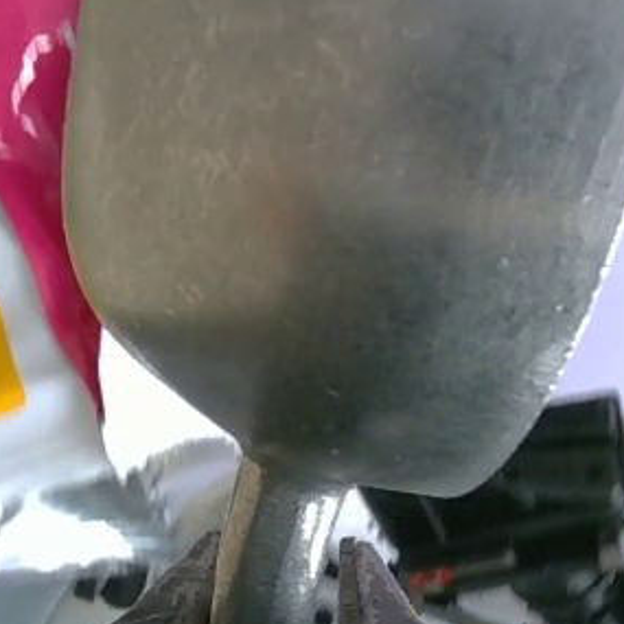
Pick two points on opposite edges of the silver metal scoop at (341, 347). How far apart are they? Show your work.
Actual size ≈ 5.0 cm
Opposite edges: (88, 292), (550, 393)
Size in the image = √((550 - 88)² + (393 - 292)²) = 473 px
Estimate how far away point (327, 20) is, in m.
0.08
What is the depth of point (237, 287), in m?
0.09
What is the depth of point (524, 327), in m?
0.09
